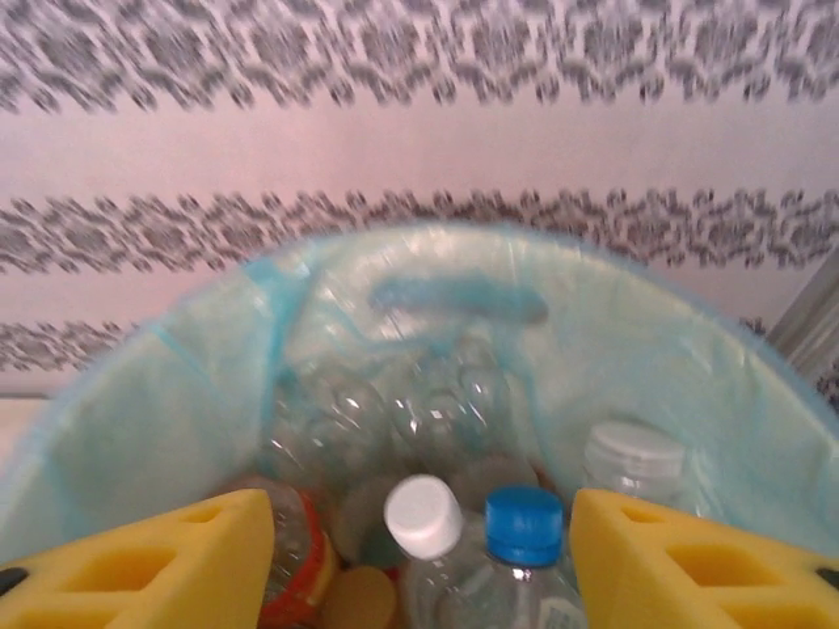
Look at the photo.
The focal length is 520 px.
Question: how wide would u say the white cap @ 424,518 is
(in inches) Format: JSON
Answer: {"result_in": 1.2}

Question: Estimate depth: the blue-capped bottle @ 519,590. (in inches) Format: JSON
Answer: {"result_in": 8.1}

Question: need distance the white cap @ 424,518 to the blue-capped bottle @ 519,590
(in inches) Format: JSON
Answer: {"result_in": 1.9}

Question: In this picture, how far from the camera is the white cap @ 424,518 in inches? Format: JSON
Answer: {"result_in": 8.7}

